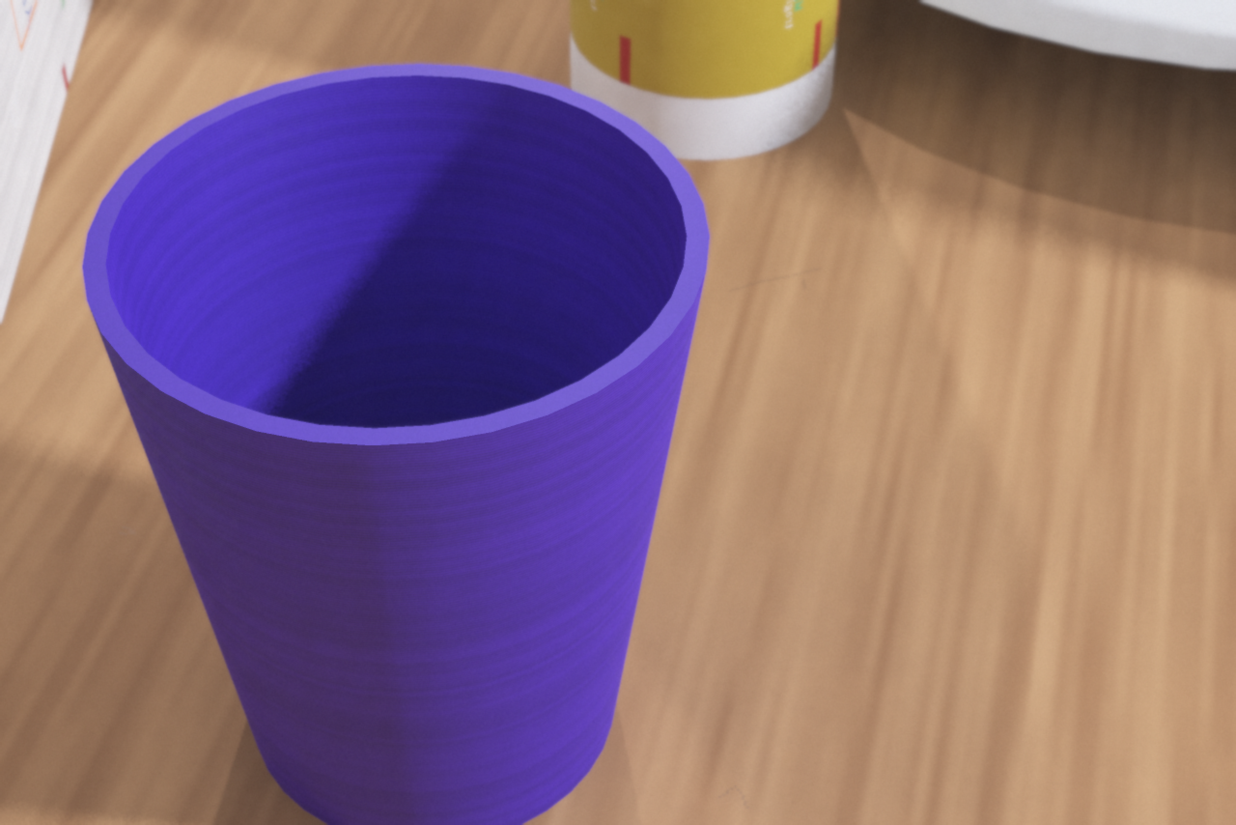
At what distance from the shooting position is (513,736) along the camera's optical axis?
0.315 m

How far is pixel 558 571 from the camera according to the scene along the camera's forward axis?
0.955ft

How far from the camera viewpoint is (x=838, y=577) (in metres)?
0.373

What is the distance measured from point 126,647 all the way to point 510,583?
10.0 cm

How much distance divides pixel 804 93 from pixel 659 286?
0.166 meters

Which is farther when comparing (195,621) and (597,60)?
(597,60)

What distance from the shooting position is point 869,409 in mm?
405

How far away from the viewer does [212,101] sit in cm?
47.8

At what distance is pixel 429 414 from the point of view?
35.2 centimetres

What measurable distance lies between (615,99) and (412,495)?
0.208 meters

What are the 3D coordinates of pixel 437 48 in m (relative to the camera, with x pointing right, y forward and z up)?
(-0.040, 0.494, 0.081)

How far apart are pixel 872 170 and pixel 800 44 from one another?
0.030 metres

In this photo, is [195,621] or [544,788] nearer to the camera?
[544,788]

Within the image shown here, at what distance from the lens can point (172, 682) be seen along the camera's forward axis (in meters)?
0.355

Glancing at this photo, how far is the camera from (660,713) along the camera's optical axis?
0.351 m

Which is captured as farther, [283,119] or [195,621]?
[195,621]

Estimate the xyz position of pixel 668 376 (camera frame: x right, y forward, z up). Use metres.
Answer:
(0.006, 0.284, 0.005)
